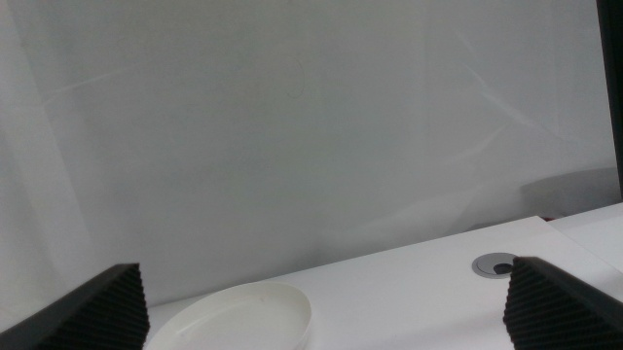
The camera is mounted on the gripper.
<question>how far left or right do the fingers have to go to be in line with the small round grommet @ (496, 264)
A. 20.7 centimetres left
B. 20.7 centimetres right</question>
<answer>B. 20.7 centimetres right</answer>
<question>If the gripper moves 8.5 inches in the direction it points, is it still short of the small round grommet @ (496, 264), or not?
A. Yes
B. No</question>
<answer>A. Yes</answer>
